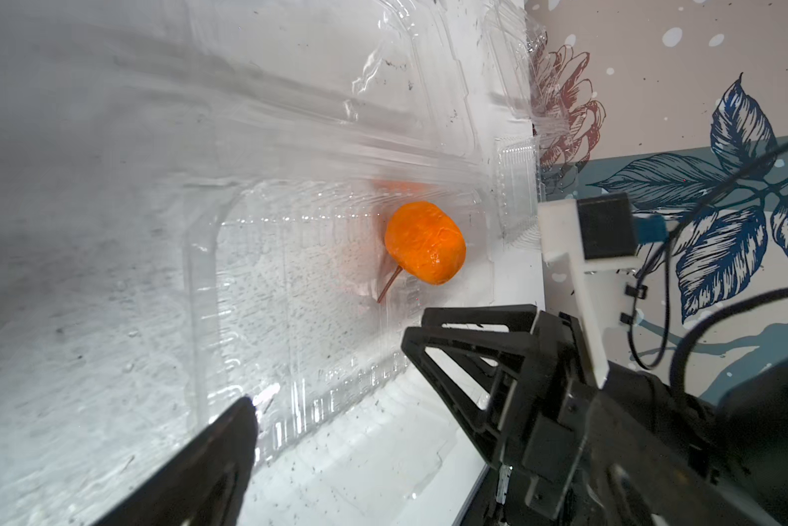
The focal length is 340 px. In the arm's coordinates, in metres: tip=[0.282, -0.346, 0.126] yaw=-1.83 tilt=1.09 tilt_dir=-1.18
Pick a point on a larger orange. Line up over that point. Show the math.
Larger orange: pixel (424, 236)
Where the gripper would land: (221, 350)
Offset right in the image ≈ 0.101 m
Offset up in the image ≈ 0.052 m
Image right, in the arm's axes = (cos(yaw), sin(yaw)) = (cos(-1.83), sin(-1.83)) = (-0.256, -0.967)
Image up, in the arm's axes = (-sin(yaw), cos(yaw)) = (0.967, -0.256)
Move = offset right · image right + offset up · image up = 0.101 · (-0.256, -0.967) + 0.052 · (0.967, -0.256) = (0.024, -0.111) m
New position = tip + move = (0.282, -0.346) + (0.024, -0.111) = (0.306, -0.457) m
Length of the move = √(0.024² + (-0.111)²) = 0.114 m
Already lined up (within 0.02 m)? 0.114 ≥ 0.02, so no
